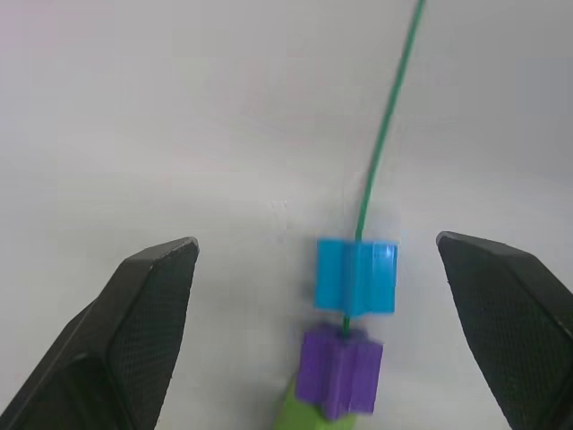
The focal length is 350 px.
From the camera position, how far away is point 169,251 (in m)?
0.08

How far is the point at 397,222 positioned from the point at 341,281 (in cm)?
3.6

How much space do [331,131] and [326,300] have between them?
0.242 ft

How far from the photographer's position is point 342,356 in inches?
4.96

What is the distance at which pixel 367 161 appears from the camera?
15.2 cm

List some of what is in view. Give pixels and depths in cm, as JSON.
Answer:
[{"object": "blue block", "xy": [356, 276], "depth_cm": 12.9}]

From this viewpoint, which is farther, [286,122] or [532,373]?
[286,122]

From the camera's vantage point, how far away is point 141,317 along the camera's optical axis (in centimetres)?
6.5

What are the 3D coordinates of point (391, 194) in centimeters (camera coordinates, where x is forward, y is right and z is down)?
(14.8, 4.4, -0.8)

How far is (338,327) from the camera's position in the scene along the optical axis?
0.15 metres

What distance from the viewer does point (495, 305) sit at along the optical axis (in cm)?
7.4

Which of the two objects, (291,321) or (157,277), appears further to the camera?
(291,321)

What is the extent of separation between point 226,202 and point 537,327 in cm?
12.8

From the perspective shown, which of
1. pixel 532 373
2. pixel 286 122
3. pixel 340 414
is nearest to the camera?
pixel 532 373

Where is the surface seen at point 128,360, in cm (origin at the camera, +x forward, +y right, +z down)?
(6.1, -2.8, 2.6)

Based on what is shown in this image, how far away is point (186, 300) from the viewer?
0.09 meters

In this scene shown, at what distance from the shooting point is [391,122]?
0.15m

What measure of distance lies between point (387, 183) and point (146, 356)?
0.12 m
